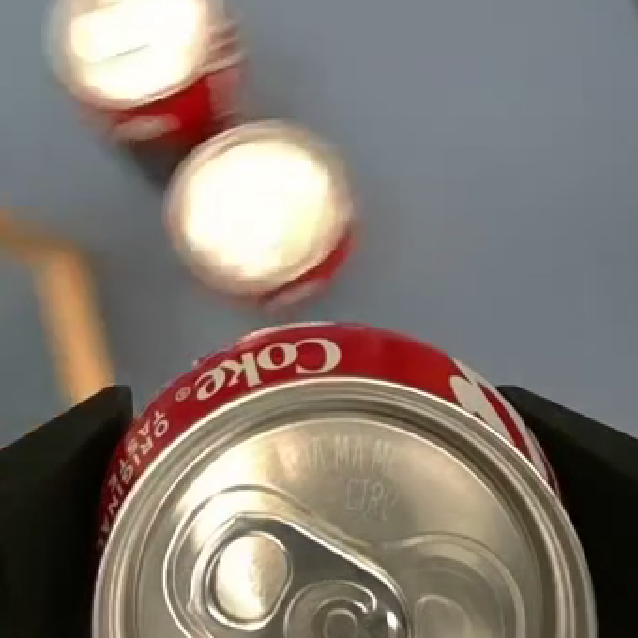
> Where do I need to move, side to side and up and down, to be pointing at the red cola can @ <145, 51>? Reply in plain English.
Move 4.8 cm to the left and 6.8 cm up to align with the red cola can @ <145, 51>.
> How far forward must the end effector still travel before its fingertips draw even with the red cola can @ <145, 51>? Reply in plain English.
Roughly 12.4 cm.
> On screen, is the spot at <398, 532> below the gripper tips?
Yes.
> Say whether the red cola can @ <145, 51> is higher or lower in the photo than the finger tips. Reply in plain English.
In the photo, the red cola can @ <145, 51> appears higher than the finger tips.
